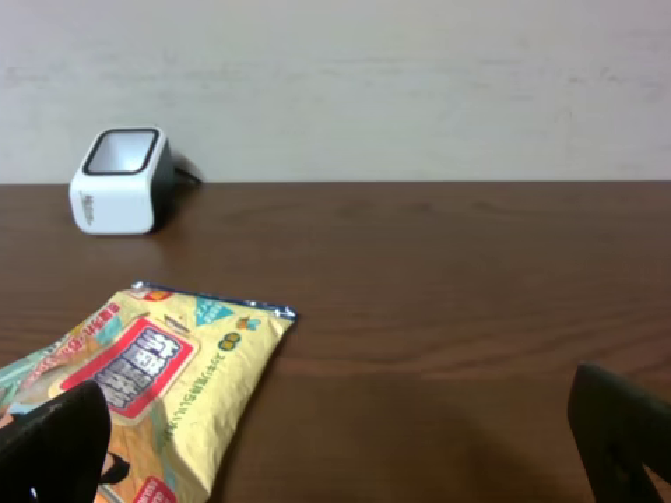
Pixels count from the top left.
Could you estimate how far pixel (44, 24) is from the camera?
51.6 cm
Could you estimate how far pixel (614, 302) is from the camera?
38.5 cm
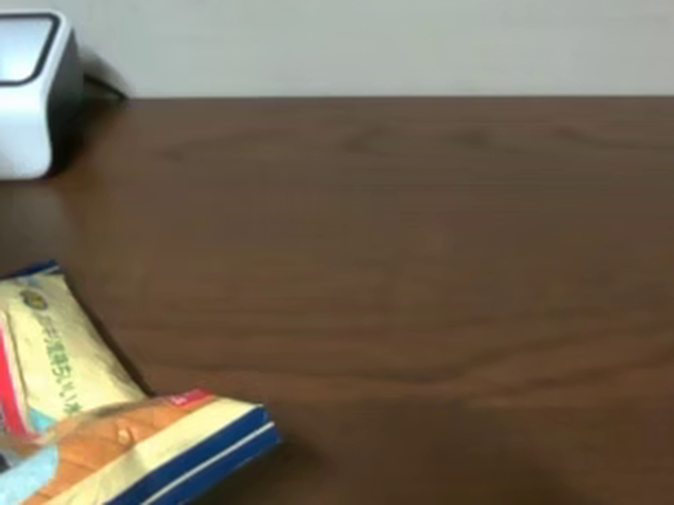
Could you estimate how far pixel (387, 350) is from the camera?
35.0 cm
Could you estimate how far pixel (84, 468) is from the camera?
23.6 cm
